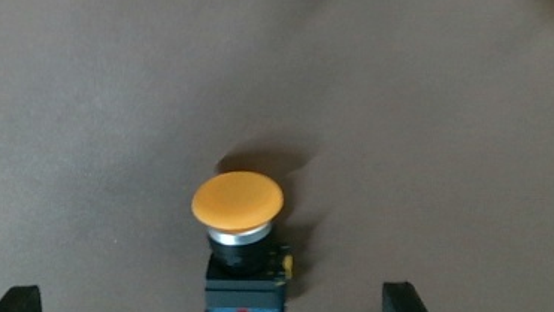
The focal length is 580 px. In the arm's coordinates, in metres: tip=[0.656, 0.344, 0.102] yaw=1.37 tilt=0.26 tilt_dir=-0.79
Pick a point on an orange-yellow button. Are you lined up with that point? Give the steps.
Orange-yellow button: pixel (233, 202)
Going straight down, the gripper lands at: (258, 142)
Gap right in the picture ≈ -0.008 m
Gap up in the picture ≈ -0.018 m
Picture right, in the arm's axes = (cos(yaw), sin(yaw)) = (cos(1.37), sin(1.37)) = (0.199, 0.980)
Picture up, in the arm's axes = (-sin(yaw), cos(yaw)) = (-0.980, 0.199)
Move = gap right × picture right + gap up × picture up = -0.008 × (0.199, 0.980) + (-0.018) × (-0.980, 0.199) = (0.016, -0.011) m
New position = tip + move = (0.656, 0.344) + (0.016, -0.011) = (0.672, 0.333) m
Distance to move = √(0.016² + (-0.011)²) = 0.019 m
Lined up (within 0.02 m)? 0.019 < 0.02, so yes
